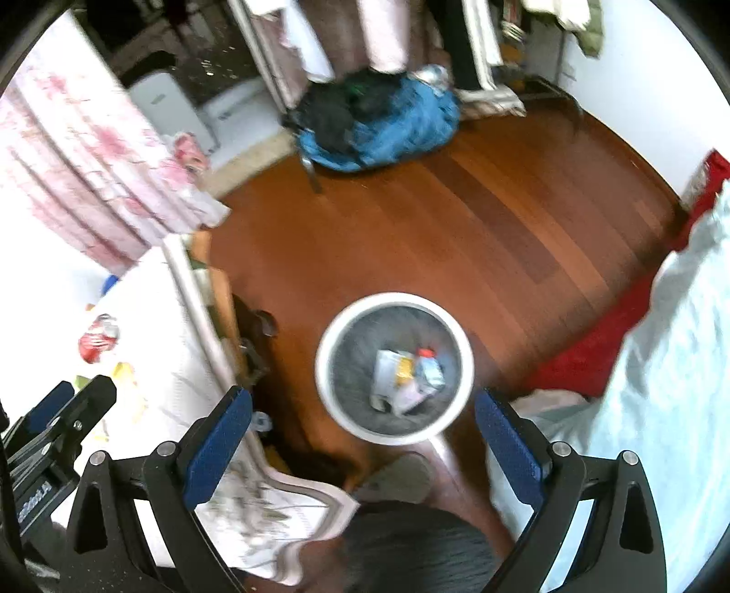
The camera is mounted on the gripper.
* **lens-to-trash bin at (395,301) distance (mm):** 469
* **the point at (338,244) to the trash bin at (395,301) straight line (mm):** 455
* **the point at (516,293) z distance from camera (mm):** 688
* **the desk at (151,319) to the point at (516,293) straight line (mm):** 832
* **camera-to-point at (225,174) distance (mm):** 1197
